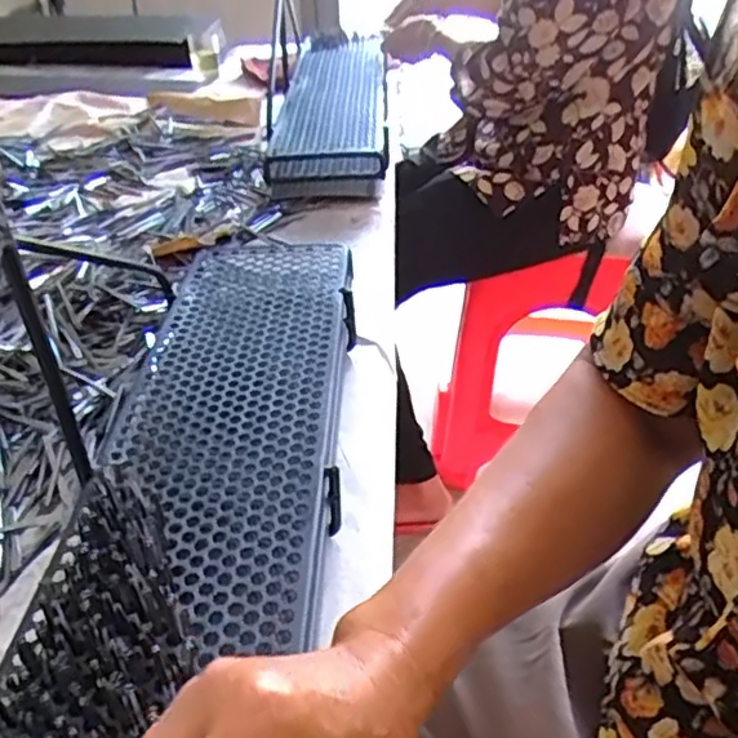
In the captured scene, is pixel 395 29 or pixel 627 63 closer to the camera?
pixel 627 63

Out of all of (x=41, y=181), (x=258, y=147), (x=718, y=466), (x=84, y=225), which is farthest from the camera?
(x=258, y=147)

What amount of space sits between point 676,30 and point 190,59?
927 mm

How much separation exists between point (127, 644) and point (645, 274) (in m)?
0.31

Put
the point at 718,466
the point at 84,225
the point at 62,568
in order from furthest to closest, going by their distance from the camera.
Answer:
the point at 84,225 → the point at 62,568 → the point at 718,466

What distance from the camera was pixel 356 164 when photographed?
0.94 meters

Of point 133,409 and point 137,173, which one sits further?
point 137,173

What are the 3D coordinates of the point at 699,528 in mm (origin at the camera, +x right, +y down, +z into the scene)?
(141, 68, 314)

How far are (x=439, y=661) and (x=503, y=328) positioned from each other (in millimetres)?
913

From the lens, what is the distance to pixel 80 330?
651mm

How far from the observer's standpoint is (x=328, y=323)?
1.921 feet

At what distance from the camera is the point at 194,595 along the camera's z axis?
0.38m

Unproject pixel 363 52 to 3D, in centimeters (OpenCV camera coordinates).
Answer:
(-1.1, -57.8, 134.1)

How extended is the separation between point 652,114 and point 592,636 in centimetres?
81.2

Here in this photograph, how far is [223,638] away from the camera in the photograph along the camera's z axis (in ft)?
1.17

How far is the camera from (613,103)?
0.97 metres

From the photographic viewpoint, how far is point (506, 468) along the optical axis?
0.36 meters

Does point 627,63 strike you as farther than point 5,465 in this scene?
Yes

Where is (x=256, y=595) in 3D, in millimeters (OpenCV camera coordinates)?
(-58, 116, 375)

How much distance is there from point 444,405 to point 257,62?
31.53 inches

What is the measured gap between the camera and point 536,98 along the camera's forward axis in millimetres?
974

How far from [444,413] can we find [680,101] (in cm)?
63.8

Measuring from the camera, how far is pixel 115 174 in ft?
3.38
